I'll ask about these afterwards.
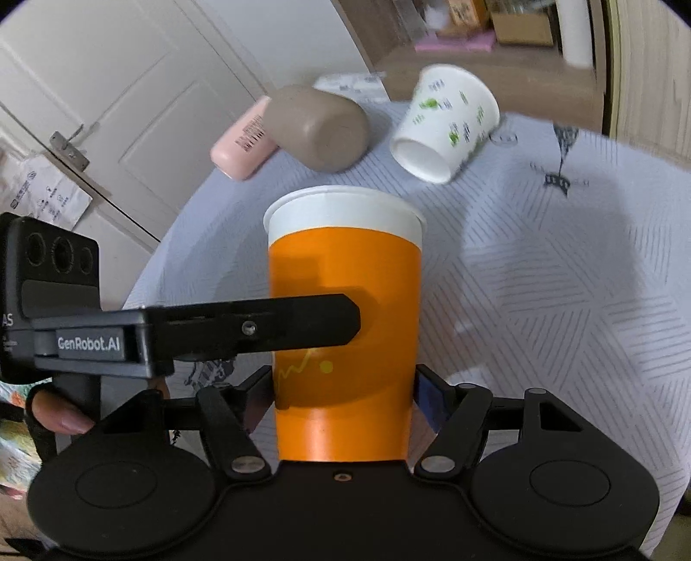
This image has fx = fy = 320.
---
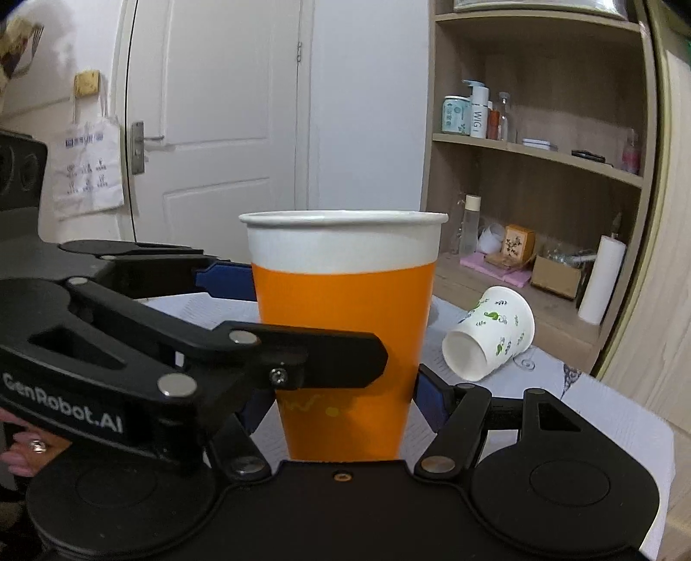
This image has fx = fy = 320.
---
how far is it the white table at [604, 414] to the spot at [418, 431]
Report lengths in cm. About 19.6 centimeters
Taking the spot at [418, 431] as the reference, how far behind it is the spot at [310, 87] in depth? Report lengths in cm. About 104.3 centimeters
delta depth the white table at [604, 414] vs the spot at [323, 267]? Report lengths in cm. About 13.1 centimeters
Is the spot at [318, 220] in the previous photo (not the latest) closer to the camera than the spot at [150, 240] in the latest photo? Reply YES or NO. YES
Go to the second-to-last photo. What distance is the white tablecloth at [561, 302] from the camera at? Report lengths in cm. About 15.4 centimeters
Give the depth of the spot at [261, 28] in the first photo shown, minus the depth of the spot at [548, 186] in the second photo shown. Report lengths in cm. 22.3 centimeters
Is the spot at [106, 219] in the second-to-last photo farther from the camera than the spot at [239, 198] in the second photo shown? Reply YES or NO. NO
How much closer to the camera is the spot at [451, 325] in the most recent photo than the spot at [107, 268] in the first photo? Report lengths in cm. 67.2 centimeters
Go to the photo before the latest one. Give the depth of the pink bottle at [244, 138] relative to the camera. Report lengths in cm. About 32.0 centimeters
